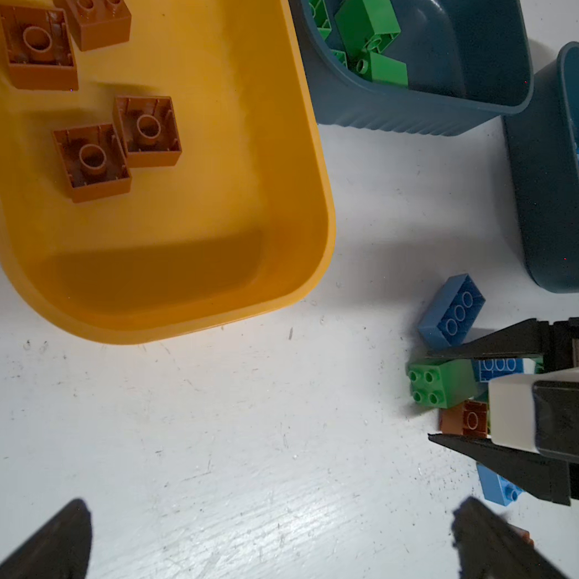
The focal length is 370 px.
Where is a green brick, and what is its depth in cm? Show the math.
Location: (382, 69)
Edge pixels: (354, 59), (407, 79)
Span in the image = sqrt((407 - 354)^2 + (79 - 59)^2) = 57 px
Real span ≈ 4.7 cm
Depth = focal length * real span / span in the image = 370 * 4.7 / 57 = 30.5 cm
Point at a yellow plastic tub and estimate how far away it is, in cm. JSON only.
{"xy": [191, 254], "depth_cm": 23.9}
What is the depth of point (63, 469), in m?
0.199
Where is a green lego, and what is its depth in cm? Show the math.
Location: (442, 383)
Edge pixels: (411, 387), (475, 381)
Span in the image = sqrt((475 - 411)^2 + (387 - 381)^2) = 64 px
Real span ≈ 4.9 cm
Depth = focal length * real span / span in the image = 370 * 4.9 / 64 = 28.3 cm
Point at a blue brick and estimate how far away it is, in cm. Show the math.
Location: (446, 323)
Edge pixels: (430, 348), (472, 282)
Span in the image = sqrt((472 - 430)^2 + (348 - 282)^2) = 78 px
Real span ≈ 7.0 cm
Depth = focal length * real span / span in the image = 370 * 7.0 / 78 = 33.2 cm
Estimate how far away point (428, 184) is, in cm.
35.3
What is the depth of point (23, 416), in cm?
19.4
